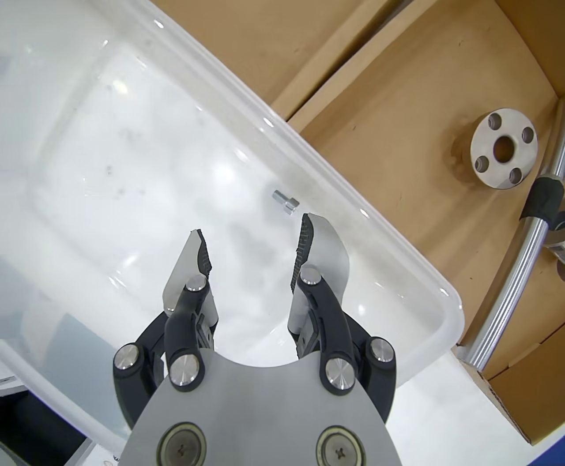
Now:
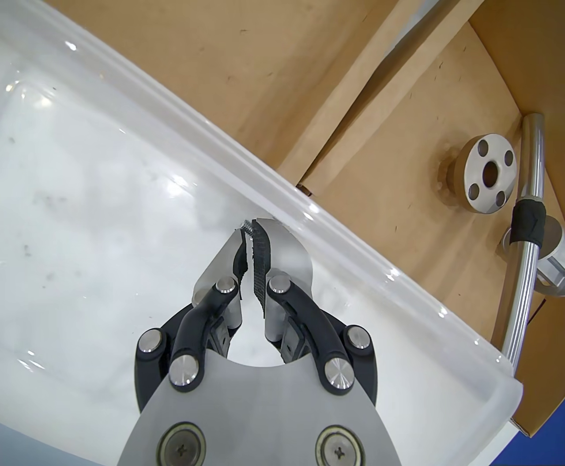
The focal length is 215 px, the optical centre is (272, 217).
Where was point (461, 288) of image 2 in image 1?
[472, 272]
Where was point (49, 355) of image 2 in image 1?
[108, 256]
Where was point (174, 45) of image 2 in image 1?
[225, 27]
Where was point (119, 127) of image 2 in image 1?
[181, 89]
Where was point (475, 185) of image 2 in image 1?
[483, 158]
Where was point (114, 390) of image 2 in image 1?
[150, 293]
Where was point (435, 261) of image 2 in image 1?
[443, 237]
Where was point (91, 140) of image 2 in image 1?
[161, 97]
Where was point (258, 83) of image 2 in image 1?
[287, 57]
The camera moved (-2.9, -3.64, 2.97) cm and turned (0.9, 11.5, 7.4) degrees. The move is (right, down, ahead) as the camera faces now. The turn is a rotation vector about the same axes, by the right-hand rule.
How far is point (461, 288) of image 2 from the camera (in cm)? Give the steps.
In image 1: (472, 272)
Lens distortion: too large to triangulate
Depth ≈ 19.3 cm
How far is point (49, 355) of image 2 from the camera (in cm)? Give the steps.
In image 1: (108, 256)
Lens distortion: too large to triangulate
Depth ≈ 13.6 cm
